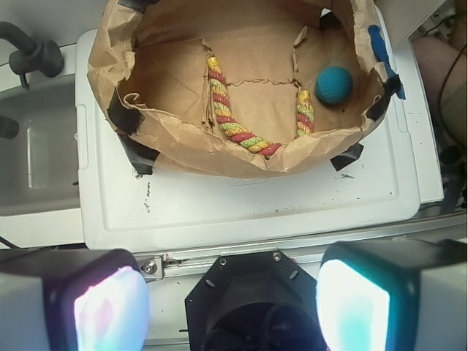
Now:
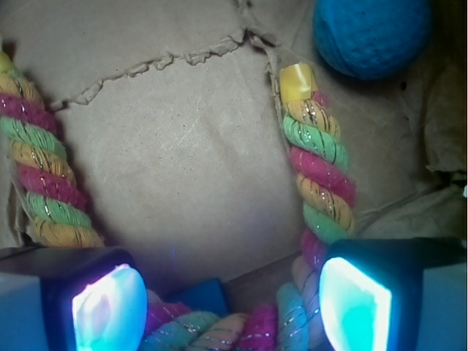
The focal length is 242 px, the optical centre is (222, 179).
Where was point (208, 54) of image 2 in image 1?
[279, 83]
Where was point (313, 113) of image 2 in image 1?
[306, 104]
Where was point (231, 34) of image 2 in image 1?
[288, 78]
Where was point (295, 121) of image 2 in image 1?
[300, 105]
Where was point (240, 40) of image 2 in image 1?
[291, 81]
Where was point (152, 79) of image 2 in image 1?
[259, 85]
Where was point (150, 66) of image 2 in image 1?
[260, 81]
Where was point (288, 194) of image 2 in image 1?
[293, 132]
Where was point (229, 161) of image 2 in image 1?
[277, 117]
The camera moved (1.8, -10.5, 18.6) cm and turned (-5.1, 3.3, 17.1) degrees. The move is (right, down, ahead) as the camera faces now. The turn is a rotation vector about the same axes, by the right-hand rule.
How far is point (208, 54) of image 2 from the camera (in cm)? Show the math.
Same point in image 1: (279, 83)
Lens distortion: small
Corrected for the turn = (279, 83) rotated by (5.1, -3.3, -17.1) degrees = (232, 47)
Disparity in x = 232 - 208 = 24 px
Pixels from centre = 232 - 222 = 10 px
Depth = (focal length × move right - pixels from centre × move ahead) / disparity = (242 × 1.8 - 10 × 18.6) / 24 = (435.6 - 186) / 24 = 249.6 / 24 = 10.4 cm
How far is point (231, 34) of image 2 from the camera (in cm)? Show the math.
Same point in image 1: (288, 78)
Lens distortion: small
Corrected for the turn = (288, 78) rotated by (5.1, -3.3, -17.1) degrees = (239, 39)
Disparity in x = 239 - 231 = 8 px, too small to triangulate
Estimated depth ≈ 9.4 cm
